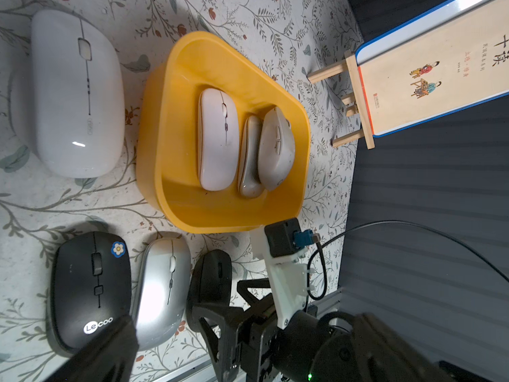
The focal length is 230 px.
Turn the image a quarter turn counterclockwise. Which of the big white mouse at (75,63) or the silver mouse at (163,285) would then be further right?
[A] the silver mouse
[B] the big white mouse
A

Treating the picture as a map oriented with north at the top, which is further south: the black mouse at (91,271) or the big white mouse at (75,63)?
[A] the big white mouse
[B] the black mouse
B

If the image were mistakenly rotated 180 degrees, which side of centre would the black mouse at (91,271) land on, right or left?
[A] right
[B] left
A

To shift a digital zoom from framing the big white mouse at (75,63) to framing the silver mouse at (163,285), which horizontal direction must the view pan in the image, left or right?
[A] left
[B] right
B

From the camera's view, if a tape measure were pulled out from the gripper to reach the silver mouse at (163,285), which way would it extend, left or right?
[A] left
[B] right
A

